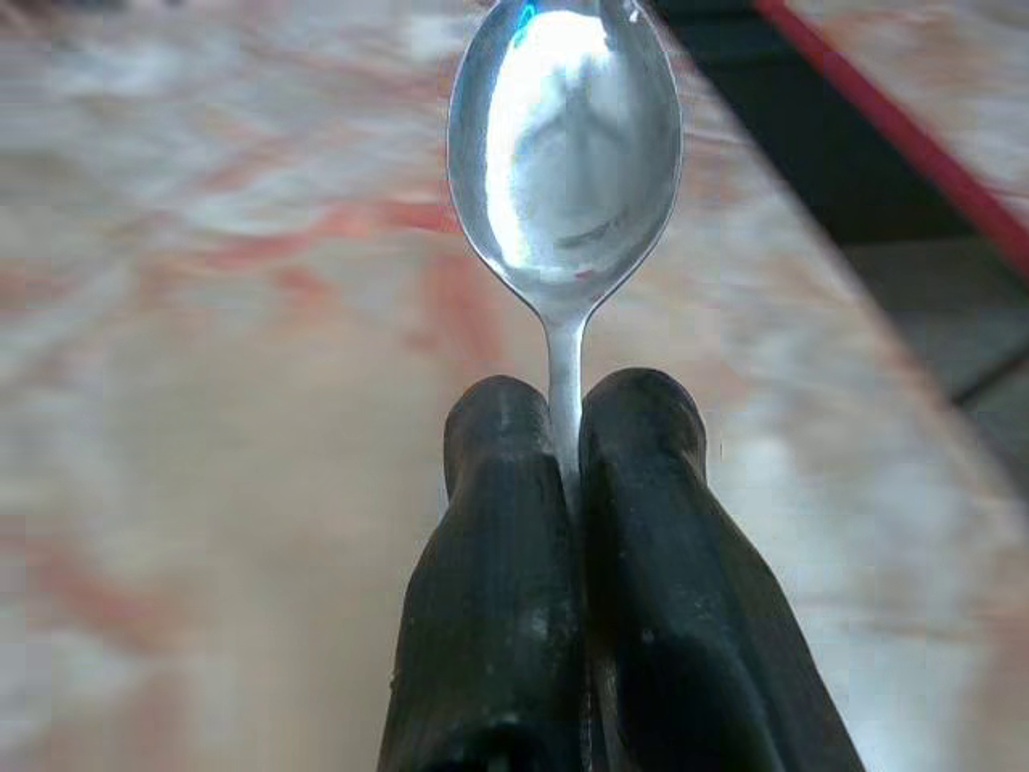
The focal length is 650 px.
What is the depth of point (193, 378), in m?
0.25
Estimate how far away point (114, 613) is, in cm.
18.3
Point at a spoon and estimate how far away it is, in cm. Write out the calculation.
Pixel: (565, 145)
Edges: (467, 239), (658, 239)
Apparent span = 658 - 467 = 191 px
Physical span ≈ 3.4 cm
Depth = focal length × physical span / apparent span = 650 × 3.4 / 191 = 11.6 cm
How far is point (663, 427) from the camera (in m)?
0.08
